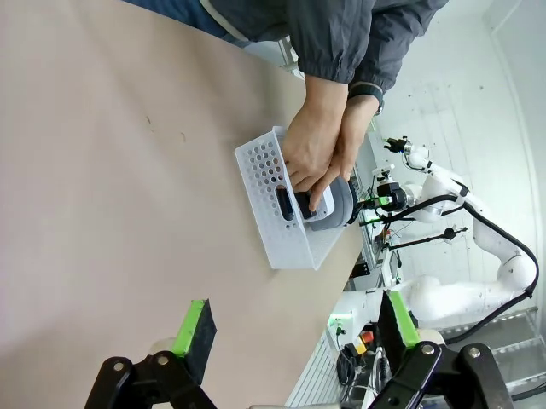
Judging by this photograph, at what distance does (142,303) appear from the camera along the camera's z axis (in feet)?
0.824

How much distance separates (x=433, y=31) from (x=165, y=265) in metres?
3.327

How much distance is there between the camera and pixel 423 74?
2659 mm

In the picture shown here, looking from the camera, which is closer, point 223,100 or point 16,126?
point 16,126

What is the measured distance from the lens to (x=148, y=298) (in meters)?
0.260

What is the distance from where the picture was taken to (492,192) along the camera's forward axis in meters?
2.597

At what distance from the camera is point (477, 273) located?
280.8cm

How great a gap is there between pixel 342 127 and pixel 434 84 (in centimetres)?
291.8

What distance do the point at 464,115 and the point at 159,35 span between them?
3.108 metres

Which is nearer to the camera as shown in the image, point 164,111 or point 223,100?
point 164,111

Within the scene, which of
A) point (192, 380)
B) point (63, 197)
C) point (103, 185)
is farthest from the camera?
point (103, 185)

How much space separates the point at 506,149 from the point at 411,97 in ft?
3.699

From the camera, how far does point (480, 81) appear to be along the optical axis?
2.391 meters

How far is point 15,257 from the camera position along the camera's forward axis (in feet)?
0.521

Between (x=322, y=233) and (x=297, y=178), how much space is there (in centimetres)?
21.4

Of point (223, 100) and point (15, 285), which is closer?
point (15, 285)

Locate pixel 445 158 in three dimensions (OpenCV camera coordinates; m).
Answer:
(1.747, -0.517, 2.766)

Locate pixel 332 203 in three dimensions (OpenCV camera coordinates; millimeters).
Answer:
(113, -11, 581)

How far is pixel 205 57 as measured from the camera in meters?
0.432

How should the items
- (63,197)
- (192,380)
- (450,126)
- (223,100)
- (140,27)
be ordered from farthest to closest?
1. (450,126)
2. (223,100)
3. (140,27)
4. (63,197)
5. (192,380)

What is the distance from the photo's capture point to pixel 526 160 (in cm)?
234.0

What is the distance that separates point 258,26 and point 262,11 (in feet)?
0.117

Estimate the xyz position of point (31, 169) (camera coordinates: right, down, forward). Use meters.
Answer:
(-0.181, -0.029, 0.182)
